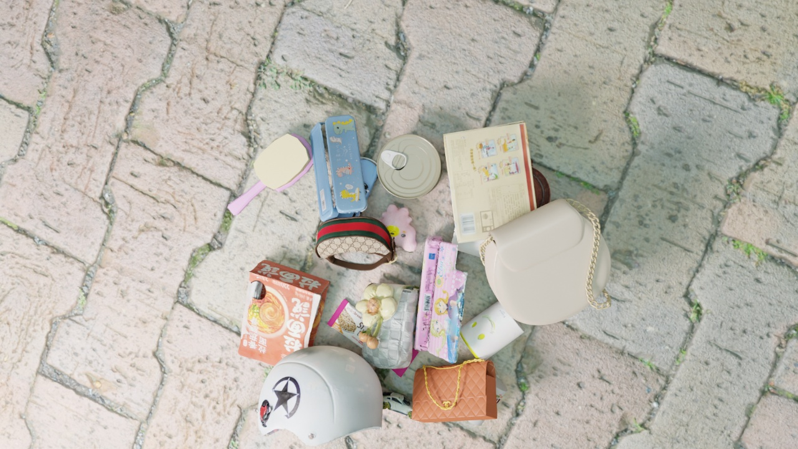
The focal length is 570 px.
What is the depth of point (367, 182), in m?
1.163
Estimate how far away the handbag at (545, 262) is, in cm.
101.7
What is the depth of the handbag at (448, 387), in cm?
113.4
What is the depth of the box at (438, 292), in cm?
112.9
